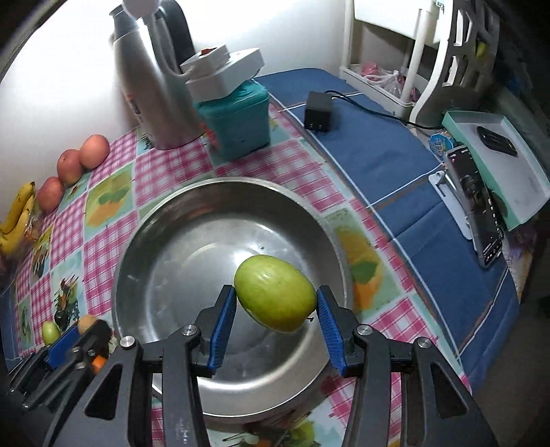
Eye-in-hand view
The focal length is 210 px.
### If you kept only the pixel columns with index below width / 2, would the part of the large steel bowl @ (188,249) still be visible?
yes

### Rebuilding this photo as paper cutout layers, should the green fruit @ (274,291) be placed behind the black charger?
no

